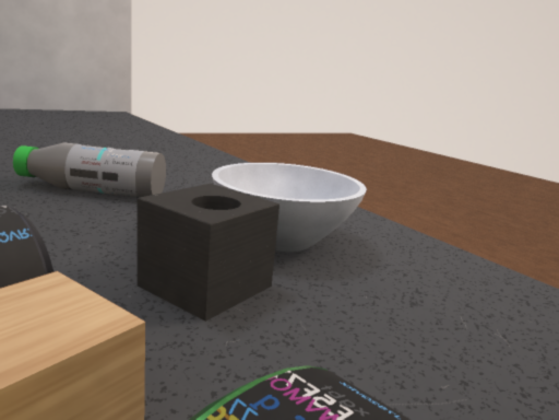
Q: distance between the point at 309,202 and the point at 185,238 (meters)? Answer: 0.095
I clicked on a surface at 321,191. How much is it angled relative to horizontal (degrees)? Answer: 58
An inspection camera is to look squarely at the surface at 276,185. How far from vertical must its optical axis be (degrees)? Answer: 58
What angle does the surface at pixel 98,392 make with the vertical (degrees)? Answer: 0
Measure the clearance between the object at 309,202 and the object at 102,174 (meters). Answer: 0.084
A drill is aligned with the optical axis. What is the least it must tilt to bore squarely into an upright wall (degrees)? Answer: 17
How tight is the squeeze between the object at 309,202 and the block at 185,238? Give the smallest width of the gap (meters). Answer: 0.012
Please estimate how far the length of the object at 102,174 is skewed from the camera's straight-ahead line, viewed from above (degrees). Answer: 87
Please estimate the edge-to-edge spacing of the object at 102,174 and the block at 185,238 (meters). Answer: 0.134
